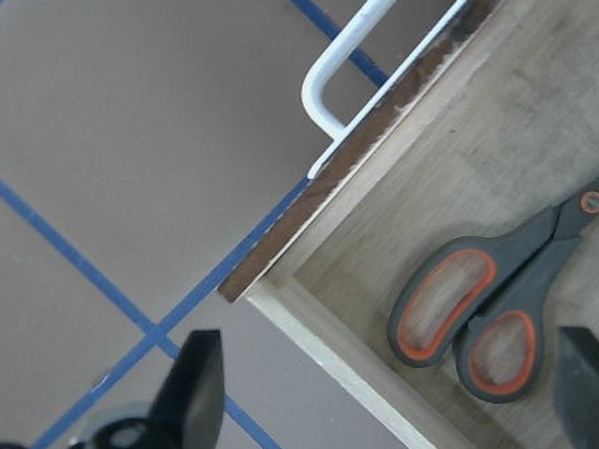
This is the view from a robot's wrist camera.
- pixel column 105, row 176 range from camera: 44 cm
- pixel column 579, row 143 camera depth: 30 cm
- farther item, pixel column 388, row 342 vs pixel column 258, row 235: pixel column 258, row 235
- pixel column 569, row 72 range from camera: 29 cm
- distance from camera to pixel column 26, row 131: 44 cm
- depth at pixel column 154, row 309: 46 cm
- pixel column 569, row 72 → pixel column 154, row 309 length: 31 cm
